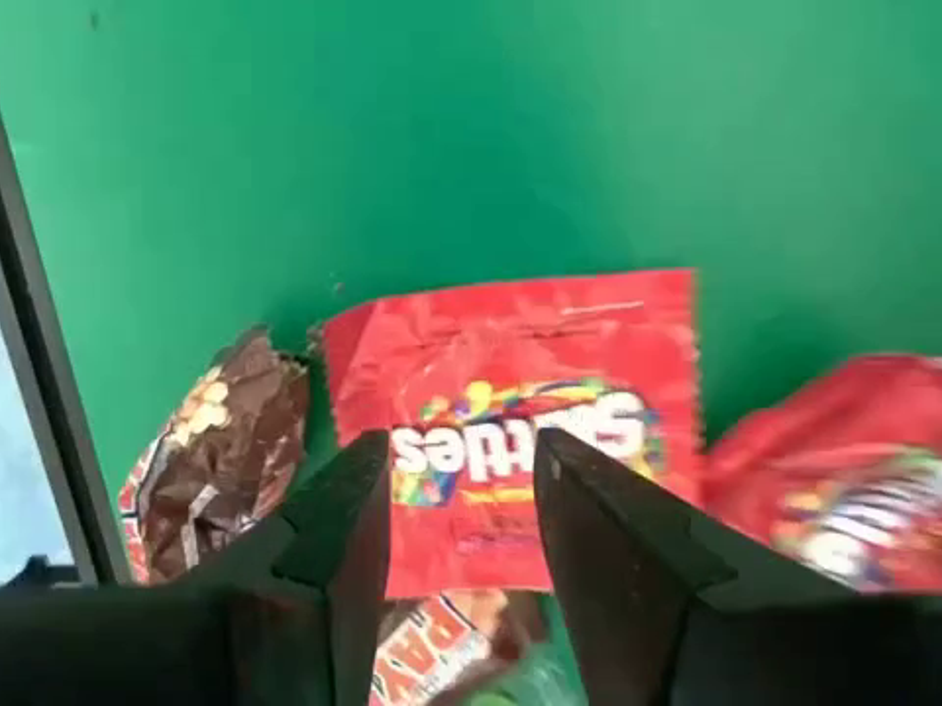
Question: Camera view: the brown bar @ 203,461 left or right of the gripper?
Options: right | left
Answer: left

